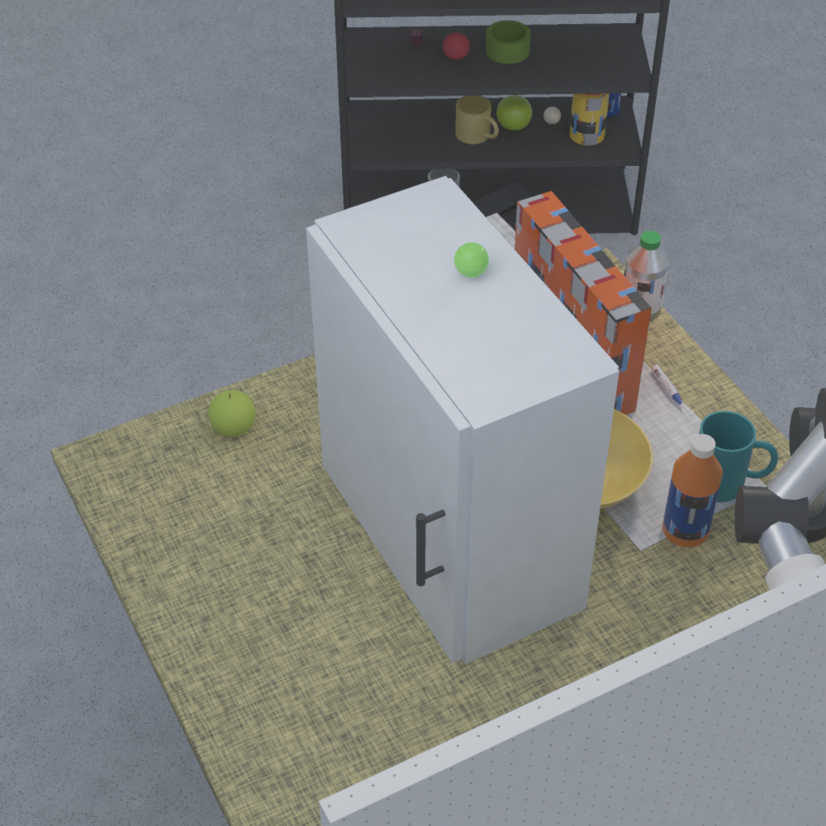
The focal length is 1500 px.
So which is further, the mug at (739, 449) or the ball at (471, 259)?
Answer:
mug
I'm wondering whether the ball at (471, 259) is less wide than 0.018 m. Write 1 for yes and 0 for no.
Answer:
0
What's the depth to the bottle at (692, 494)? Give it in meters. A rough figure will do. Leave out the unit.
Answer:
1.9
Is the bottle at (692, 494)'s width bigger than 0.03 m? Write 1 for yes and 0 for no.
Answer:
1
